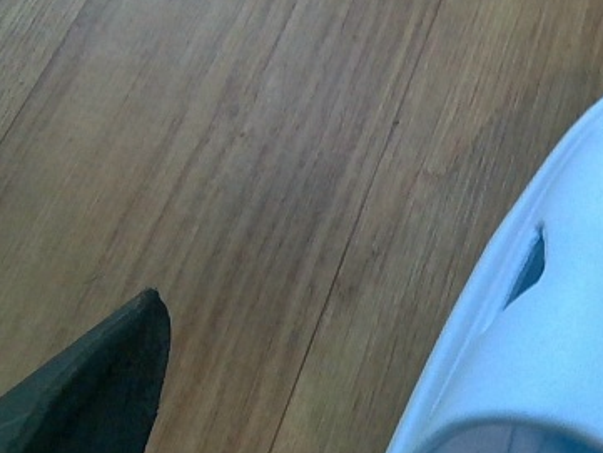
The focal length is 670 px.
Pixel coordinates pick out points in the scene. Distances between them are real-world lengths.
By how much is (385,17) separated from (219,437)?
140mm

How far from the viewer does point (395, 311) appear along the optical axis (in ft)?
0.635

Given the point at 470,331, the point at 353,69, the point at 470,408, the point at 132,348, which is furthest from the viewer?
the point at 353,69

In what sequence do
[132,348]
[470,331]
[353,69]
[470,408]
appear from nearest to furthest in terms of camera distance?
[132,348] < [470,408] < [470,331] < [353,69]

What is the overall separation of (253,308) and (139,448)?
0.324 ft

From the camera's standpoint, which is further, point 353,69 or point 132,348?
point 353,69

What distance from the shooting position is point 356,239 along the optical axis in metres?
0.200

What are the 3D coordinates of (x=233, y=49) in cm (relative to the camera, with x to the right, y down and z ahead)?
(-2.2, -5.8, 21.7)

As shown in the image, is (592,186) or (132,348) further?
(592,186)

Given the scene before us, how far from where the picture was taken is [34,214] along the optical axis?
0.204 m

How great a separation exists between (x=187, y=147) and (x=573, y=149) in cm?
11.5

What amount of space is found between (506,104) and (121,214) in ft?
0.411

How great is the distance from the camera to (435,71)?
21.4 centimetres

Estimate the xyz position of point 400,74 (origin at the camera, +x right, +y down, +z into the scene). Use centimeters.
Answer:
(3.2, -5.0, 21.4)

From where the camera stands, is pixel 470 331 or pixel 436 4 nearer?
pixel 470 331

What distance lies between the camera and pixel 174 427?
7.34 inches

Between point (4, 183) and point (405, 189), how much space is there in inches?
4.71

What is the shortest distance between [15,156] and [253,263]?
0.259 feet

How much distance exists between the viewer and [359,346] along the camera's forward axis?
0.191 m

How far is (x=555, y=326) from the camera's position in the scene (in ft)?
0.442

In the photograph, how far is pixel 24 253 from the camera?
7.90 inches

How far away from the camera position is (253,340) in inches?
7.58

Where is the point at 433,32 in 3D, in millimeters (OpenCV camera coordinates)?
(45, -65, 218)
